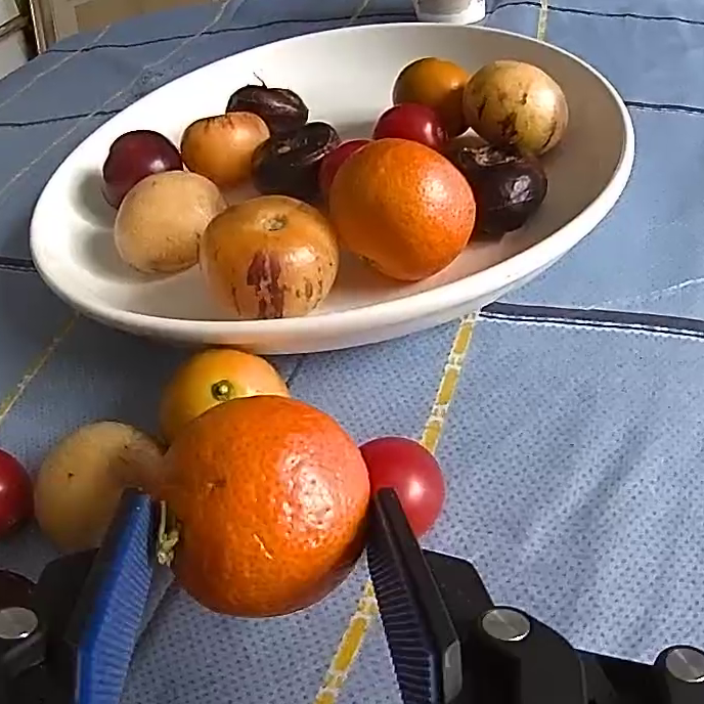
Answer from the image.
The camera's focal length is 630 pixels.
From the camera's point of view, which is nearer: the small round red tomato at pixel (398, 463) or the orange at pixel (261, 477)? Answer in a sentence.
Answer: From the camera's viewpoint, the closer of the small round red tomato at pixel (398, 463) and the orange at pixel (261, 477) is the orange.
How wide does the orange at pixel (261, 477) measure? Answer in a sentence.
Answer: In reality, the orange at pixel (261, 477) is 37 millimeters wide.
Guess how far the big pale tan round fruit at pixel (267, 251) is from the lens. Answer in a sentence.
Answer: The big pale tan round fruit at pixel (267, 251) sits 185 millimeters from the camera.
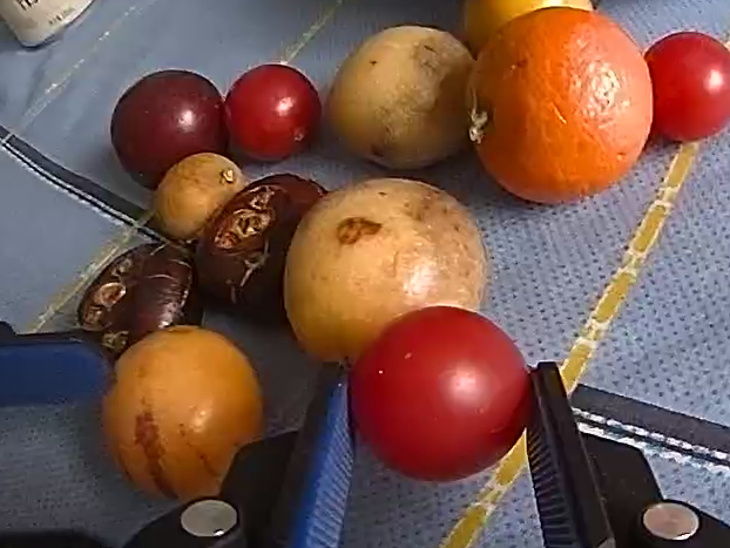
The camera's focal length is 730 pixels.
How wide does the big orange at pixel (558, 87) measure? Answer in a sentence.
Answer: In reality, the big orange at pixel (558, 87) is 41 millimeters wide.
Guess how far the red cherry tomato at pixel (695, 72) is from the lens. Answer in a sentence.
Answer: The red cherry tomato at pixel (695, 72) sits 164 millimeters from the camera.
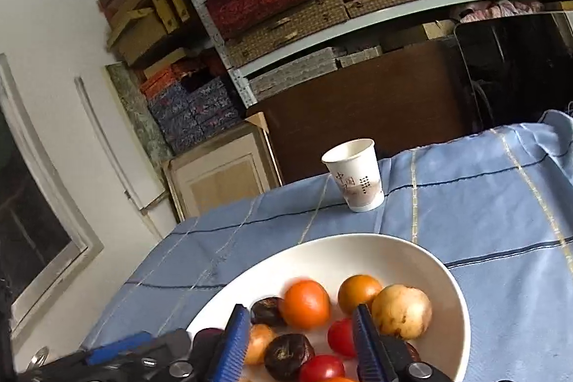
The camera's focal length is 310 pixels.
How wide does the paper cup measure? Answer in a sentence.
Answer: In reality, the paper cup is 61 millimeters wide.
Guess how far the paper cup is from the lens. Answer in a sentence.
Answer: The paper cup sits 368 millimeters from the camera.
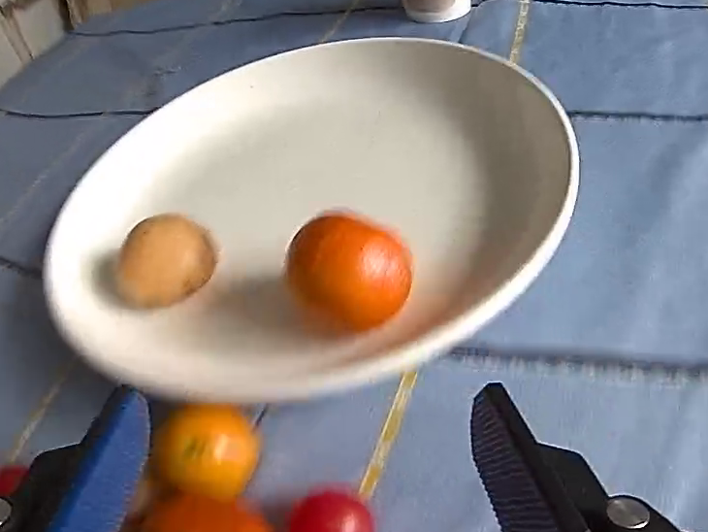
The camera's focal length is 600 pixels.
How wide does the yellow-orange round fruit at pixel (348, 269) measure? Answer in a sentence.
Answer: In reality, the yellow-orange round fruit at pixel (348, 269) is 46 millimeters wide.
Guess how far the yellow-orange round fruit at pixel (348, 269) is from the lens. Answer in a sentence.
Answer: The yellow-orange round fruit at pixel (348, 269) sits 203 millimeters from the camera.
